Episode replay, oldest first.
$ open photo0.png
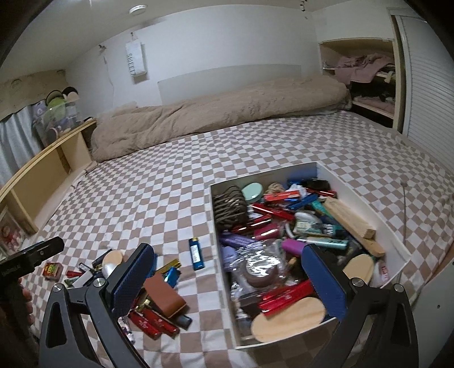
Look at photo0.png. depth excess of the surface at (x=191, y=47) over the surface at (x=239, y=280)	701 millimetres.
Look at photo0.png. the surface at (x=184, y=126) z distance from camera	999 millimetres.
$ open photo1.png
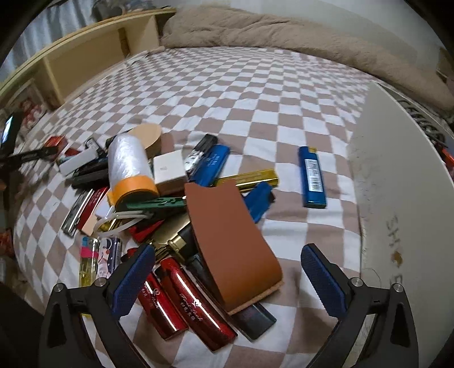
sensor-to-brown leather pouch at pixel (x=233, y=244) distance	109 millimetres.
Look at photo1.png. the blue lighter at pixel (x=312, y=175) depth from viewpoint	167 millimetres.
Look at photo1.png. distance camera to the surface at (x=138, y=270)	81 millimetres.
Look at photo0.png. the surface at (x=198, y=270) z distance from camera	324 millimetres.
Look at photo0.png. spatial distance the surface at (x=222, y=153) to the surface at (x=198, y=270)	523 millimetres.
